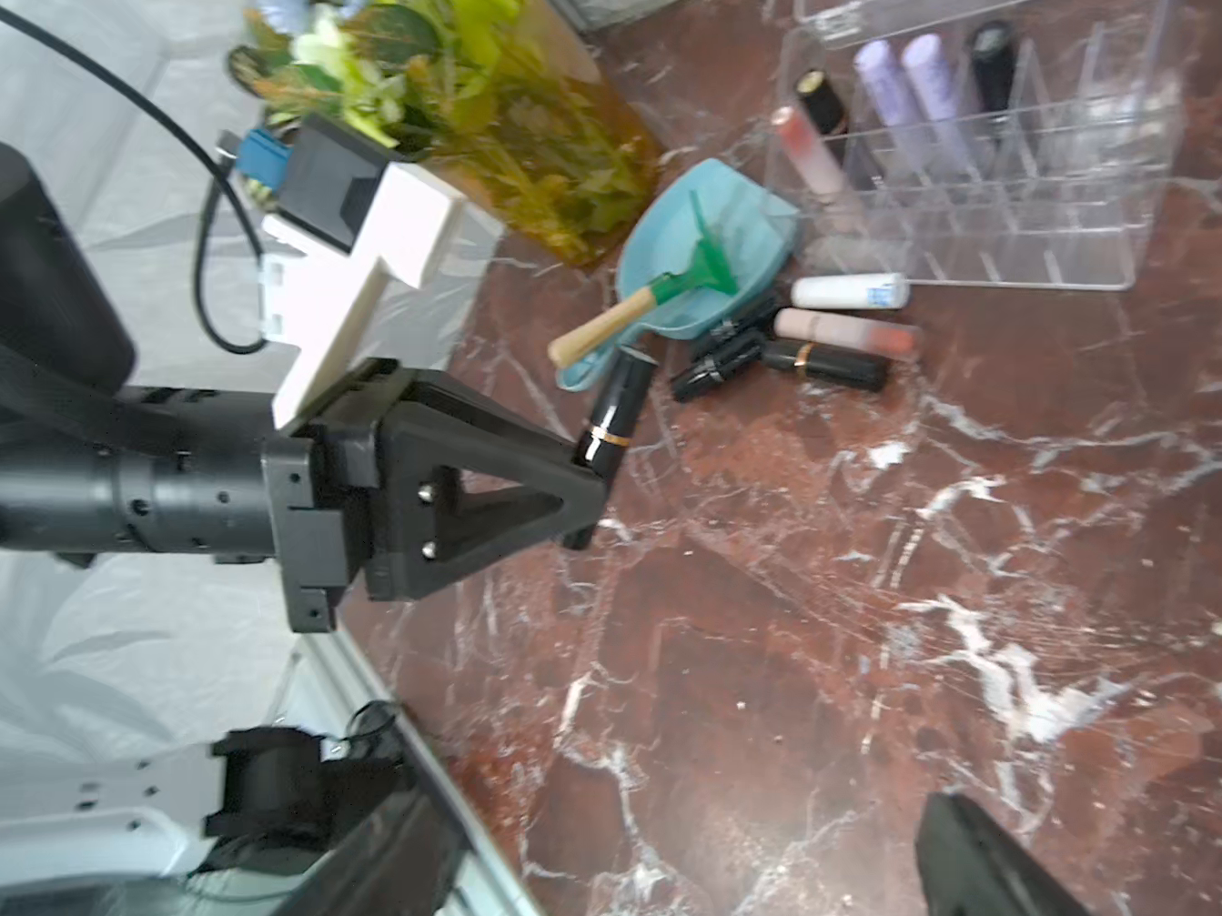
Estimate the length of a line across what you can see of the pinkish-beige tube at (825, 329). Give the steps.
True span: about 9.2 cm
Edges: (774, 321), (919, 345)
Span in pixels = sqrt((919 - 774)^2 + (345 - 321)^2) = 147 px
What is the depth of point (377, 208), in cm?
18.8
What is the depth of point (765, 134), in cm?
48.3
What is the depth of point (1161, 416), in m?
0.270
